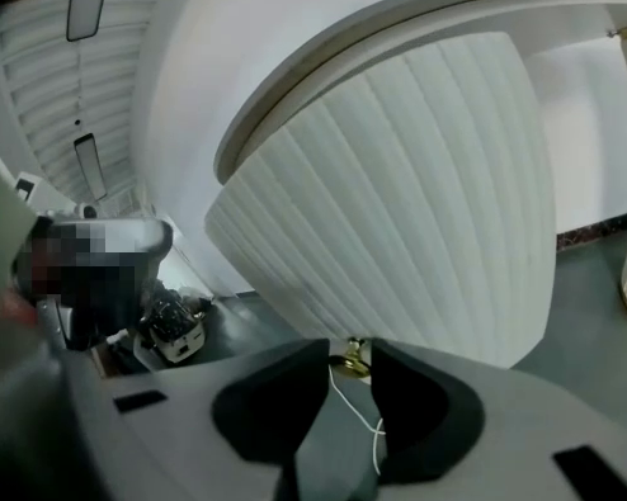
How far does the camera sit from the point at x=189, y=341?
It's 1.91 metres away.

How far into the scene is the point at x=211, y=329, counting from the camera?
Roughly 2.17 metres.

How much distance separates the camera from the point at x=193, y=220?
1.78 metres, roughly.

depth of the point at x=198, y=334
Looks like 2.06 metres.

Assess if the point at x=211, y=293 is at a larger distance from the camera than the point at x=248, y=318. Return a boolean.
True

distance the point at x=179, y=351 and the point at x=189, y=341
Around 0.17 metres.

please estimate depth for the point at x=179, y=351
Its depth is about 1.75 metres.

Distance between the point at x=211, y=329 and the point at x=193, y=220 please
About 1.30 metres apart.

